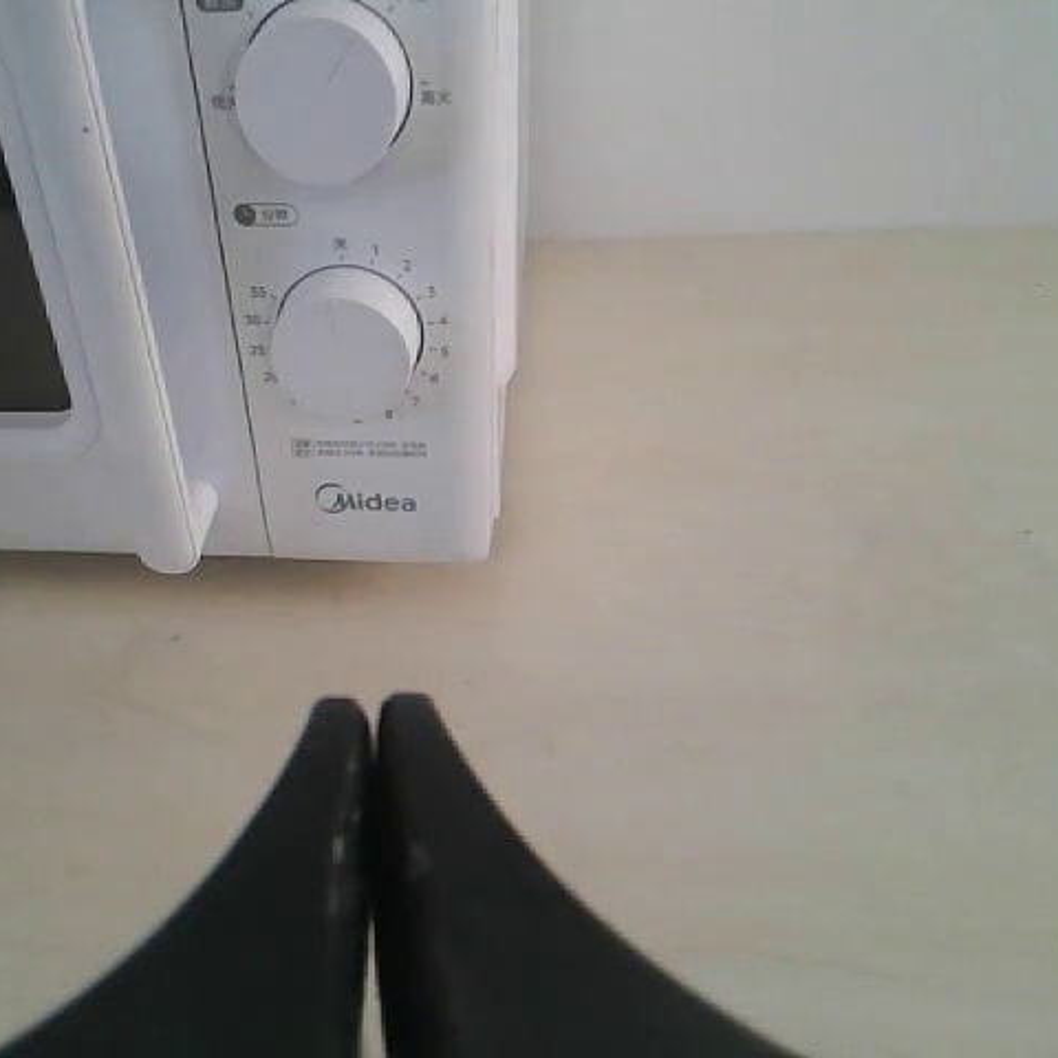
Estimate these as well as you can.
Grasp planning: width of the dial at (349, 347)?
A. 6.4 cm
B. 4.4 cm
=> B. 4.4 cm
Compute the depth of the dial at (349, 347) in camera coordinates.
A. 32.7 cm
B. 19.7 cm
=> A. 32.7 cm
